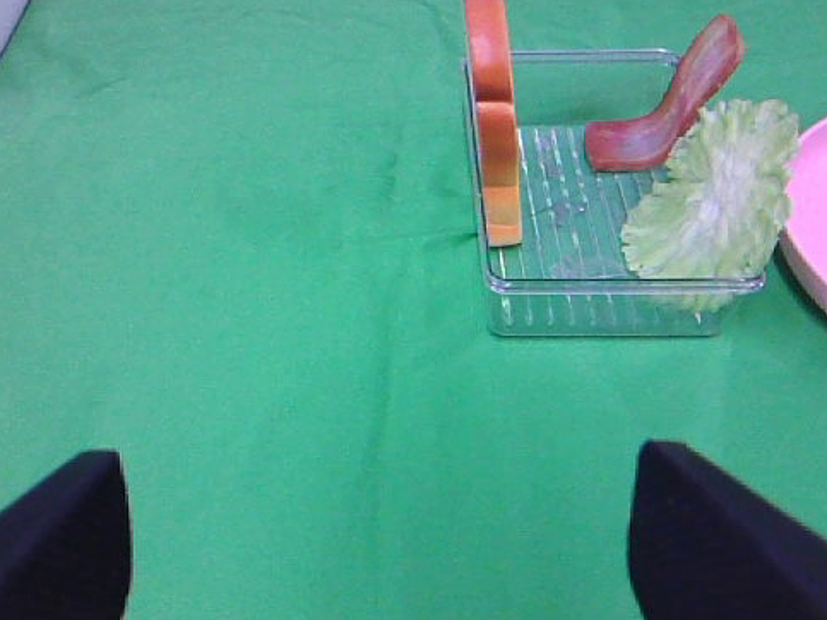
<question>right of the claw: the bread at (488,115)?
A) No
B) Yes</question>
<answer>B</answer>
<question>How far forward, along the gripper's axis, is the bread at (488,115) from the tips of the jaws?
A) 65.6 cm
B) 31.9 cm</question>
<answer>B</answer>
